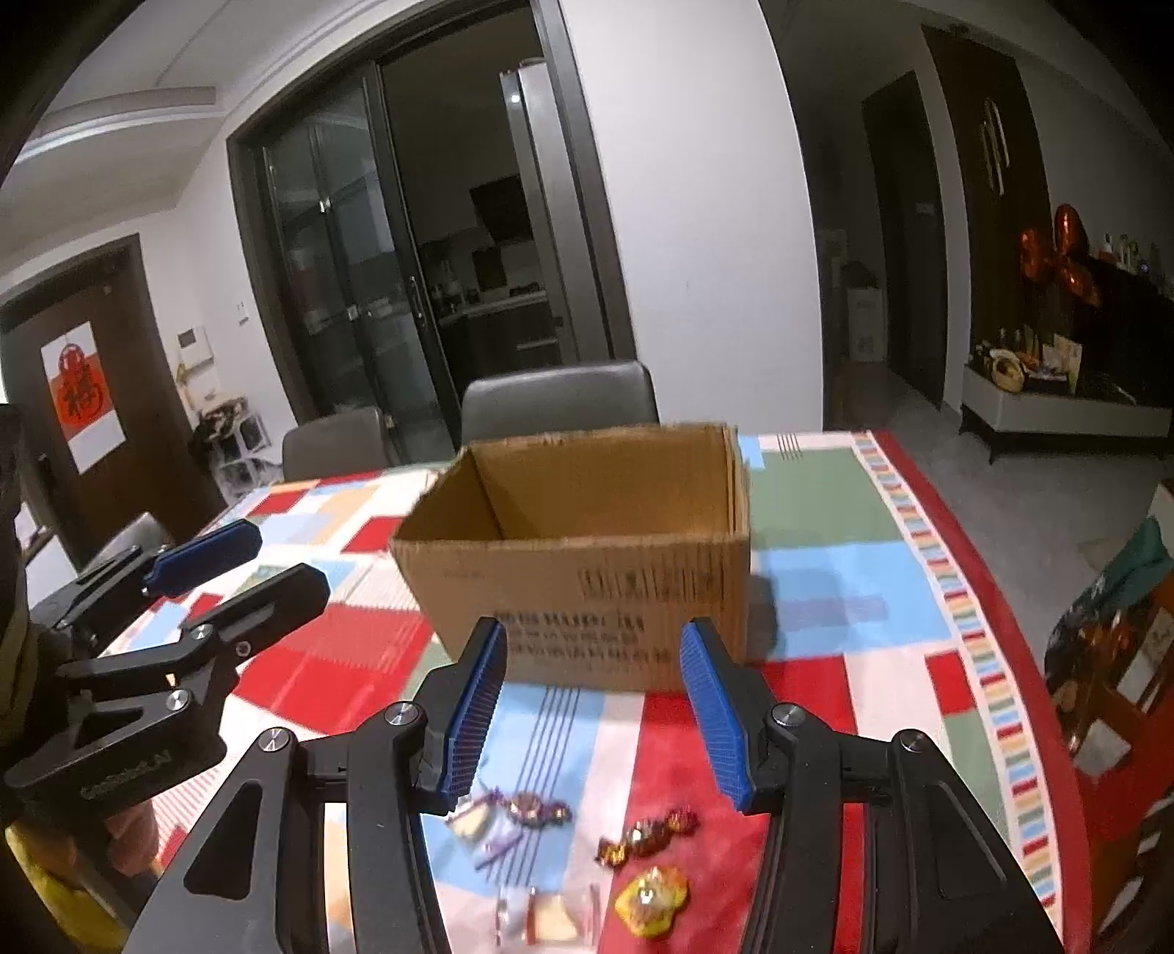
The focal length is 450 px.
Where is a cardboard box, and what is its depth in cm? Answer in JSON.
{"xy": [593, 541], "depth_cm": 24.3}
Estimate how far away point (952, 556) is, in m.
0.35
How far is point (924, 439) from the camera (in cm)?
187.6
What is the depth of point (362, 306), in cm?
154.2
